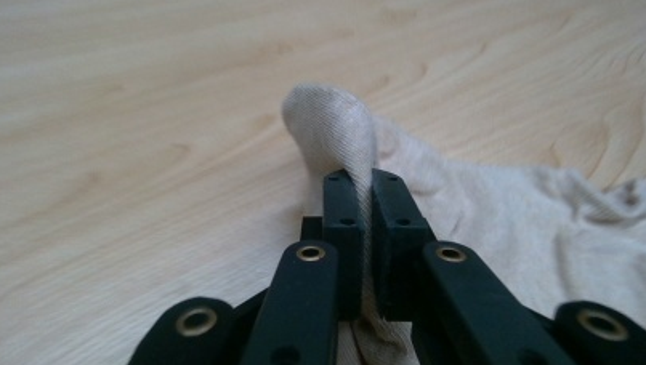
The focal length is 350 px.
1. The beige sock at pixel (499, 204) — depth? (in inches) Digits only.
6.9
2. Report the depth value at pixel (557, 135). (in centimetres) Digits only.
20.9
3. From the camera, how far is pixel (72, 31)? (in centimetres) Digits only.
24.0
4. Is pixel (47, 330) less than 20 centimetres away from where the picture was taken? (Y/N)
Y.
